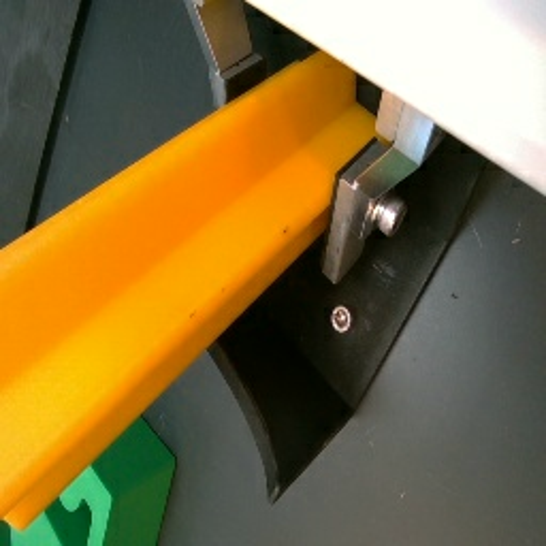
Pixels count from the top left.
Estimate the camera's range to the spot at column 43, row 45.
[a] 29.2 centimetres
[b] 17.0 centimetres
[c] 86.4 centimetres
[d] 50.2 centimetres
a

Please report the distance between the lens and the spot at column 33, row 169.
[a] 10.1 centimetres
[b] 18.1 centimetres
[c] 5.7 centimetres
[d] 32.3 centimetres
d

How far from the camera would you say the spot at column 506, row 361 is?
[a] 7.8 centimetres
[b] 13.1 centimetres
b

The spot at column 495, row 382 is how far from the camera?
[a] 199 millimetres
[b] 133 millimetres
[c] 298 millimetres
b

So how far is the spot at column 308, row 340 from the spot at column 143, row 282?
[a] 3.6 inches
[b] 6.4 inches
a

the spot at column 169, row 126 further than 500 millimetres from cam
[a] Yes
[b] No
b

